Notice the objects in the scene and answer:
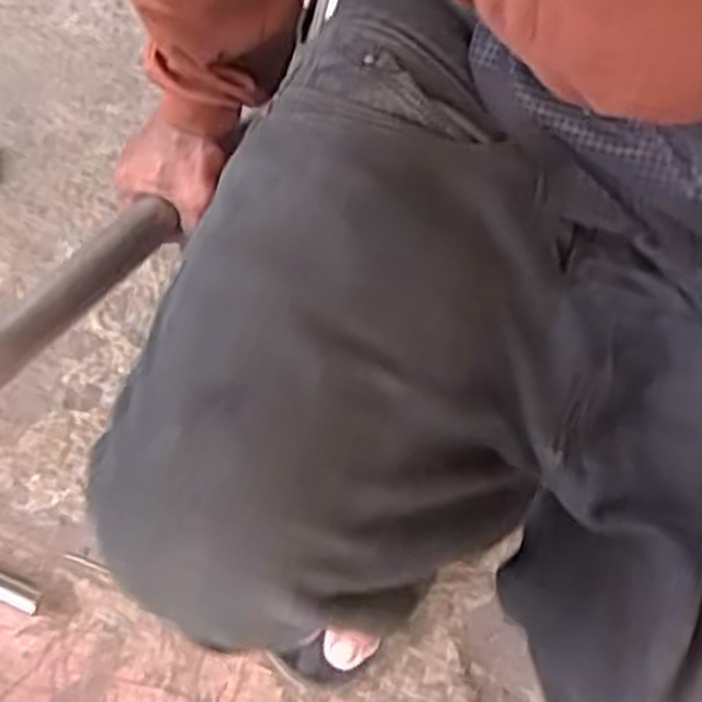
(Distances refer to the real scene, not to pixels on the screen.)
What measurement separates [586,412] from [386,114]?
0.520ft

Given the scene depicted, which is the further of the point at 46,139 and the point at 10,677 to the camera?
the point at 46,139

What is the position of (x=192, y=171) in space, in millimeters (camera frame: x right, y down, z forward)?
(-106, -118, 623)

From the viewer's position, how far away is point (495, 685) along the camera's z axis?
0.744 meters

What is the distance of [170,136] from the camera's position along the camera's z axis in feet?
2.048

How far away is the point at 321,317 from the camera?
14.10 inches

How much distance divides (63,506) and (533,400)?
1.519ft

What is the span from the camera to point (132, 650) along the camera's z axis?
714mm

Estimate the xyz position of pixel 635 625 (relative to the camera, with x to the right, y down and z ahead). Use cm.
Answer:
(12.5, 12.4, 46.9)

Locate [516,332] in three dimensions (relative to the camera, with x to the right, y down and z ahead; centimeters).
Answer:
(6.6, -0.8, 41.9)

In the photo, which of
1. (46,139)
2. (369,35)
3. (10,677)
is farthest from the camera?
(46,139)

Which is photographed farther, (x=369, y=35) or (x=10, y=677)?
(x=10, y=677)

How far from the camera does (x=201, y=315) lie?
0.369 m

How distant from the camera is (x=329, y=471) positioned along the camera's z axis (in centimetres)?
35.6

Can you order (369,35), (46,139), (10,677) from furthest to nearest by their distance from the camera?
(46,139), (10,677), (369,35)

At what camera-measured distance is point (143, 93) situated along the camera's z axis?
0.973 meters

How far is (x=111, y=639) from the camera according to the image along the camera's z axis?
0.716 m

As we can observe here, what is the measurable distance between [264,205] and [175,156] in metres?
0.270

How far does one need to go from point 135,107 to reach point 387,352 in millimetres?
686

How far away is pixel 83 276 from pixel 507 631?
0.423 m

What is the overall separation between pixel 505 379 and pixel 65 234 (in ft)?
1.921

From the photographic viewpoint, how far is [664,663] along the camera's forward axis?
1.509ft
